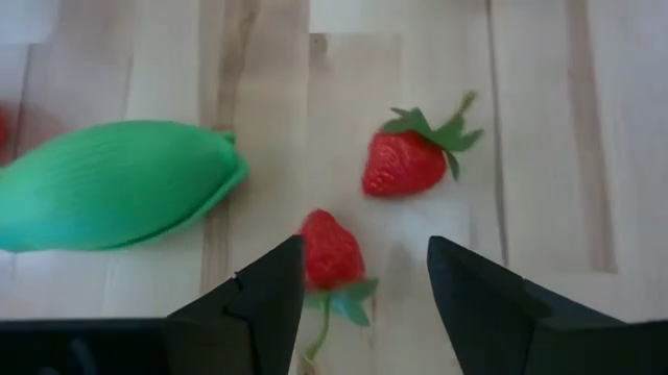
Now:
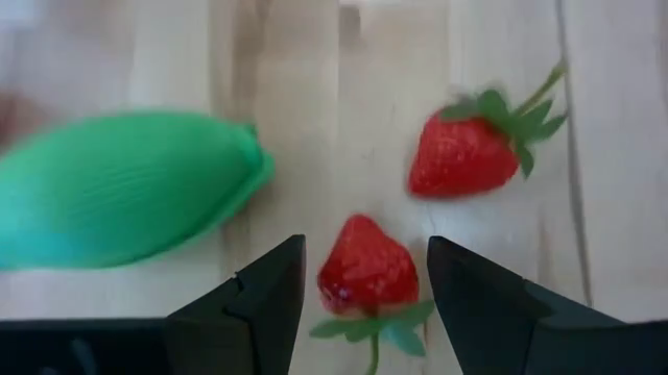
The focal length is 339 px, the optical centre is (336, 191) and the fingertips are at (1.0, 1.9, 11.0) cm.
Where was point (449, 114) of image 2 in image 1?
[389, 127]
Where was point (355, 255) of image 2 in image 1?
[311, 241]
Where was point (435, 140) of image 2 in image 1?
[379, 149]
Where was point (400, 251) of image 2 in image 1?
[348, 238]
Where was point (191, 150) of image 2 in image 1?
[180, 155]
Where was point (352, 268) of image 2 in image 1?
[308, 250]
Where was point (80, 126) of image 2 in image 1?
[84, 133]
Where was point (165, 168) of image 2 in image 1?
[158, 169]
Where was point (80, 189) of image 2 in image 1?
[86, 185]
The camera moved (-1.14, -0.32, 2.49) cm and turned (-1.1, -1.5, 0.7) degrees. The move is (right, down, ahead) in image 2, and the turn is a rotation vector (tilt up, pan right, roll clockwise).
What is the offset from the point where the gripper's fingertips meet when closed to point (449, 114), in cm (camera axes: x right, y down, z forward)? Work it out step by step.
In image 1: (389, 127)
Lens distortion: small
With the camera's turn undone = (389, 127) rotated by (1.1, 1.5, -0.7) degrees = (398, 119)
Disparity in x = 398 - 449 = -51 px
Pixels from centre = 398 - 336 = 62 px
Depth = (focal length * move right - pixels from centre * move ahead) / disparity = (339 * (-1.14) - 62 * 2.49) / (-51) = (-386.46 - 154.38) / (-51) = -540.84 / (-51) = 10.6 cm
Right of the camera = (x - centre x) * depth / focal length = (449 - 336) * 10.6 / 339 = 3.5 cm
Down from the camera = (y - centre y) * depth / focal length = (114 - 191) * 10.6 / 339 = -2.4 cm
Offset = (right, down, depth) - fingertips = (3.5, -2.4, 10.6) - (1.0, 1.9, 11.0) = (2.5, -4.3, -0.4) cm
Would closing now pinch that exact spot? no
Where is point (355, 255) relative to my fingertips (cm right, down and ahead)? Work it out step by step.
In image 1: (311, 241)
Lens distortion: small
With the camera's turn undone = (311, 241) rotated by (1.1, 1.5, -0.7) degrees = (321, 235)
Disparity in x = 321 - 355 = -34 px
Pixels from centre = 321 - 336 = -15 px
Depth = (focal length * move right - pixels from centre * move ahead) / disparity = (339 * (-1.14) - (-15) * 2.49) / (-34) = (-386.46 - (-37.35)) / (-34) = -349.11 / (-34) = 10.3 cm
Right of the camera = (x - centre x) * depth / focal length = (355 - 336) * 10.3 / 339 = 0.6 cm
Down from the camera = (y - centre y) * depth / focal length = (255 - 191) * 10.3 / 339 = 1.9 cm
Offset = (right, down, depth) - fingertips = (0.6, 1.9, 10.3) - (1.0, 1.9, 11.0) = (-0.4, 0.0, -0.7) cm
Would closing now pinch that exact spot? yes
